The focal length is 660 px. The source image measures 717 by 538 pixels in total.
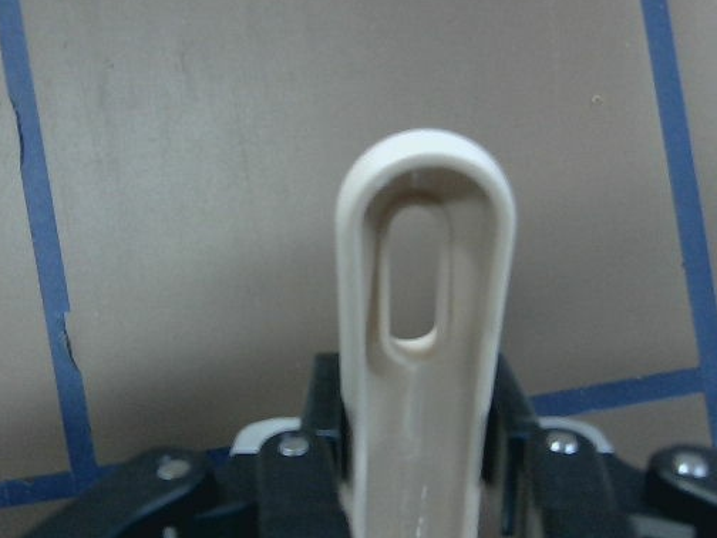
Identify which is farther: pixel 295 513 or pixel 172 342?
pixel 172 342

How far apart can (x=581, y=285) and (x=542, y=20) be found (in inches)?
4.08

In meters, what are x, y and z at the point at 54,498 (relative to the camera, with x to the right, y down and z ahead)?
(-0.116, 0.087, 0.254)

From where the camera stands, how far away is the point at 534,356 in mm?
254

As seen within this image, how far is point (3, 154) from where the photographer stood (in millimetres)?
255

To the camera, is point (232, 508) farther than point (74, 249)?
No

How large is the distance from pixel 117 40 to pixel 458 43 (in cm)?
13.3

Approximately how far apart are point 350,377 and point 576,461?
0.160 ft

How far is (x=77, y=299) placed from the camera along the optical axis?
25.3cm

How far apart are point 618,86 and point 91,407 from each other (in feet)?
0.773

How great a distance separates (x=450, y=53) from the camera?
252 mm

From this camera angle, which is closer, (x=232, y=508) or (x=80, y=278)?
(x=232, y=508)

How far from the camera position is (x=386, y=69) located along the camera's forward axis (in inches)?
9.91

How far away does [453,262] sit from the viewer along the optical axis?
14.2 cm

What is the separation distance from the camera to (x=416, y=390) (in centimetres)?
15.5

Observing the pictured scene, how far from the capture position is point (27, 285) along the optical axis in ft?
0.831

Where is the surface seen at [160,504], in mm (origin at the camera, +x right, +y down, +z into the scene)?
(-29, 34, 97)

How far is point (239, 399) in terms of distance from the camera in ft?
0.820

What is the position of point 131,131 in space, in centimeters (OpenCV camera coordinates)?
(-8.8, -5.3, 25.4)

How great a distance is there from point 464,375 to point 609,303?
0.127 m

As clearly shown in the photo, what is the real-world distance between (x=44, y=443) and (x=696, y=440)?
251 millimetres
